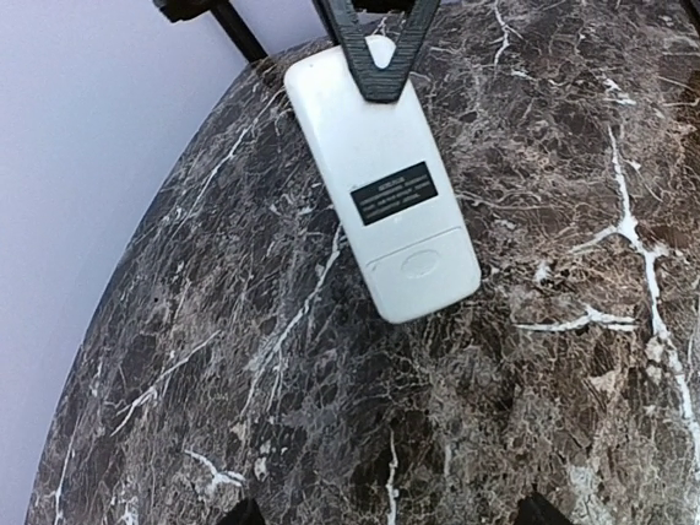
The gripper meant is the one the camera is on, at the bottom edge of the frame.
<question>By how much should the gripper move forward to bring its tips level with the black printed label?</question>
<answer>Roughly 125 millimetres.</answer>
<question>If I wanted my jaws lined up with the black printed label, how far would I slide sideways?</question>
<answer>Right by 7 millimetres.</answer>
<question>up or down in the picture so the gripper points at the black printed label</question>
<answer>Up.</answer>
